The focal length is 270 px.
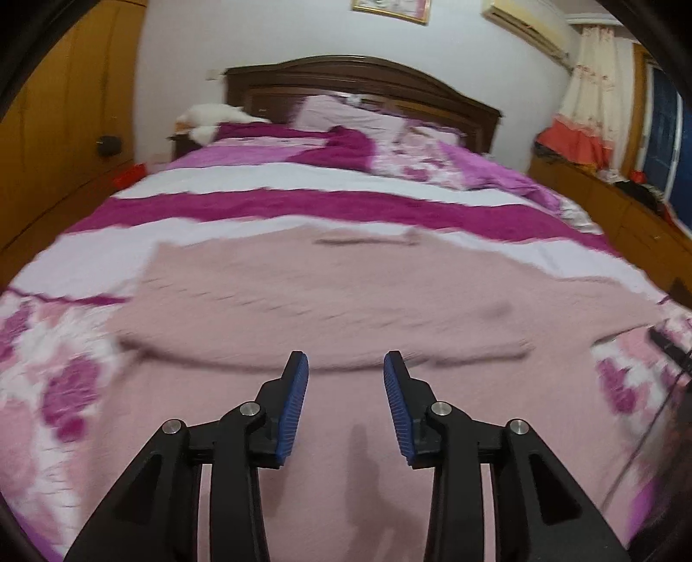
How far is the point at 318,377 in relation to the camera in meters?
0.183

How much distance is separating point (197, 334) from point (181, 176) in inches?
26.25

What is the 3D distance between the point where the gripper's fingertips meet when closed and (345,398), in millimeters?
56

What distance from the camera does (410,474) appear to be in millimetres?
129

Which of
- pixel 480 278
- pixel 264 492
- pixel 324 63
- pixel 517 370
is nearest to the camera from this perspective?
pixel 264 492

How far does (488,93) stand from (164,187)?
2.249 m

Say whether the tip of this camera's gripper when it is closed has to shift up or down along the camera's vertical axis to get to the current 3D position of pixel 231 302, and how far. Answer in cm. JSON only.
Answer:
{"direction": "up", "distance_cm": 2.4}

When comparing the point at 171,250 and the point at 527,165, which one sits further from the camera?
the point at 527,165

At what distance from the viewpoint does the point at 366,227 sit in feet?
1.309

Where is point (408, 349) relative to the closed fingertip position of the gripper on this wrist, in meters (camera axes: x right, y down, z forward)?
(0.052, 0.014, 0.082)

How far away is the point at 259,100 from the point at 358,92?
2.236ft

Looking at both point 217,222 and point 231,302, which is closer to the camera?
point 231,302

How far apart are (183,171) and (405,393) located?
0.887 m

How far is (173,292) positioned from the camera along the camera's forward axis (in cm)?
21.9

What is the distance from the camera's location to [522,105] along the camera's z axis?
4.780 ft

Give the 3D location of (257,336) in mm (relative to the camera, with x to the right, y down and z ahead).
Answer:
(-71, 37, 204)

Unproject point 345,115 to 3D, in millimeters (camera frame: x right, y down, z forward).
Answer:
(1, -1115, 1427)

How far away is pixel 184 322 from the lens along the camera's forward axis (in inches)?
7.82

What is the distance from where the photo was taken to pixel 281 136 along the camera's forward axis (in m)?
1.273

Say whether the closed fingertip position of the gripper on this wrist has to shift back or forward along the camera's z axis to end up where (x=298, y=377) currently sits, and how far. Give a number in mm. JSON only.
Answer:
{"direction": "back", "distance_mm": 31}

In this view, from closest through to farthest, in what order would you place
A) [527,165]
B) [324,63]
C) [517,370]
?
[517,370], [324,63], [527,165]

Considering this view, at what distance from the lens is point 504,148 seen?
174.2 cm

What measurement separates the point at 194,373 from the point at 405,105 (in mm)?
1993

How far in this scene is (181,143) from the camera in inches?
51.33

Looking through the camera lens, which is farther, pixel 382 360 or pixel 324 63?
pixel 324 63

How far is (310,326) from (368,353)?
54 millimetres

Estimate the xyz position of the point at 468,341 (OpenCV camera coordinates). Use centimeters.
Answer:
(11.4, 4.7, 22.8)
